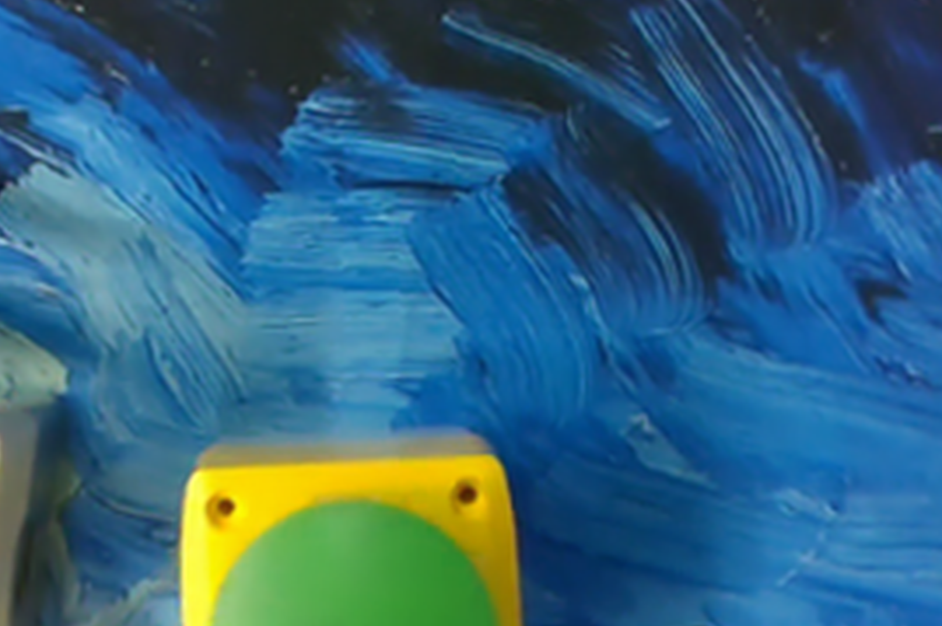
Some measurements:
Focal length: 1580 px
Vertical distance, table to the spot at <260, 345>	0.0 centimeters
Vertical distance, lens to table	40.5 centimeters
